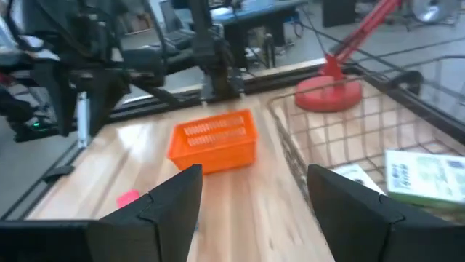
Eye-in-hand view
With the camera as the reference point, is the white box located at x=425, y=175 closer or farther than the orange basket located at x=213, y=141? closer
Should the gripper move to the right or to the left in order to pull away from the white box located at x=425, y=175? left
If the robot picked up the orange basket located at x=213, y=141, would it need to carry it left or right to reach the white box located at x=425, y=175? right
